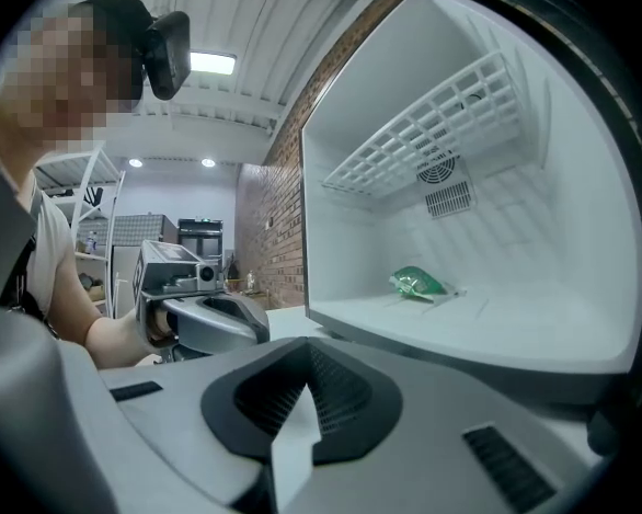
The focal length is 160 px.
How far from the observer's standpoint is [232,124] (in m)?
1.934

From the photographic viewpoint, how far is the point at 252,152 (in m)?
2.193

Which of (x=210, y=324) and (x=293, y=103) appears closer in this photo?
(x=210, y=324)

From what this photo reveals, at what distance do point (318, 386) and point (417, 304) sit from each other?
0.214 meters

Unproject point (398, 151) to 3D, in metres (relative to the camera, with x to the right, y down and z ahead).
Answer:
(0.131, -0.173, 0.238)

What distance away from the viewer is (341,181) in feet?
1.102

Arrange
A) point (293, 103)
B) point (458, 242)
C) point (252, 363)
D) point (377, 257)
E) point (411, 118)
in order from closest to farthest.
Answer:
point (252, 363)
point (411, 118)
point (458, 242)
point (377, 257)
point (293, 103)

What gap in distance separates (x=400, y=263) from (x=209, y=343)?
0.375 m

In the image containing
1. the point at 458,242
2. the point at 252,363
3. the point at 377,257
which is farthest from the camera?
the point at 377,257

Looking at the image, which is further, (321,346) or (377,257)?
(377,257)

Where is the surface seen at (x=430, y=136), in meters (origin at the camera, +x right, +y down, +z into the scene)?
(0.167, -0.179, 0.194)

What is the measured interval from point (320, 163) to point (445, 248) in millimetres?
316

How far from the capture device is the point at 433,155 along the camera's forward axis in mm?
237

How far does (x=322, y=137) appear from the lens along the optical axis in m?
0.357

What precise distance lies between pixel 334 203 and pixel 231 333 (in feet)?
1.044

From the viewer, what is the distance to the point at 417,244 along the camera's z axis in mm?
329

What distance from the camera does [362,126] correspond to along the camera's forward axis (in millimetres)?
317

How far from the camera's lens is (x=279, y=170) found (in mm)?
1659

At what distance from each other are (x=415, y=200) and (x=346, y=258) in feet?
0.647

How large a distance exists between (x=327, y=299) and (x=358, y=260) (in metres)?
0.112

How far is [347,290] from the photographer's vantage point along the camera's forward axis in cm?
34.0

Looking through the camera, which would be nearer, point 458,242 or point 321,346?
point 321,346

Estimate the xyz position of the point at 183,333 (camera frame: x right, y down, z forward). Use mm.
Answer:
(-104, 60, 98)
